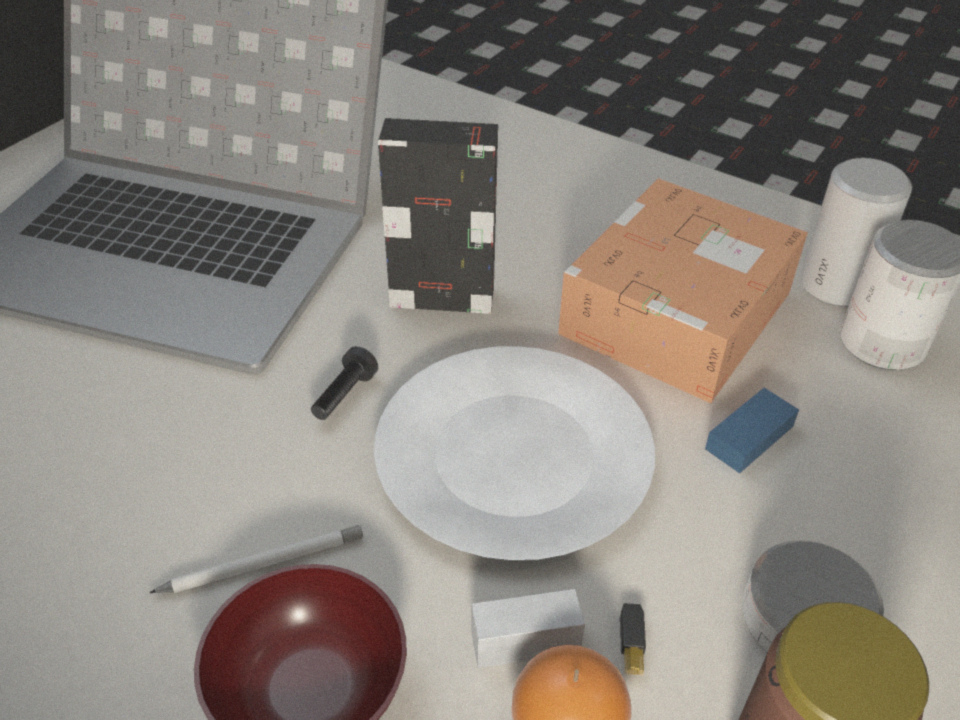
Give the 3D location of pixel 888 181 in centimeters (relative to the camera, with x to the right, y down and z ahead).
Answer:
(34.8, -15.2, 81.4)

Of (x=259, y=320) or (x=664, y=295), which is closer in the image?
(x=664, y=295)

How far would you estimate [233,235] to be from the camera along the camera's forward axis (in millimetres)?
930

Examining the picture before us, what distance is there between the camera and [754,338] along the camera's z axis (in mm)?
838

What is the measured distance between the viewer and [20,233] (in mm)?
929

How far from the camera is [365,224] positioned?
3.174ft

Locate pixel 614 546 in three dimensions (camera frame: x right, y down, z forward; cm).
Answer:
(9.7, 13.4, 68.9)

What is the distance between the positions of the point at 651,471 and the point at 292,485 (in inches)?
10.70

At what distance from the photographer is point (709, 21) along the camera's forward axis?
330.3 cm

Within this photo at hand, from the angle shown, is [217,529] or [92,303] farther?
[92,303]

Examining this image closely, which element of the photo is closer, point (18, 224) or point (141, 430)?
point (141, 430)

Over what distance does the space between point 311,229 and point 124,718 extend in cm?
49.6

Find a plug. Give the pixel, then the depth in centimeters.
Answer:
(632, 638), 62.3 centimeters

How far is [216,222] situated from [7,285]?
0.20 m

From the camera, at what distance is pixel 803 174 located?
2.62m

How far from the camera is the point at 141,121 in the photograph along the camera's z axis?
99.3cm

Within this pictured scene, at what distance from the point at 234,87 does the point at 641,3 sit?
2.77 metres

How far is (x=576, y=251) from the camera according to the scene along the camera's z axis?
0.94 meters

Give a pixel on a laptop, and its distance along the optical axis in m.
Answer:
[199,173], 0.992 m
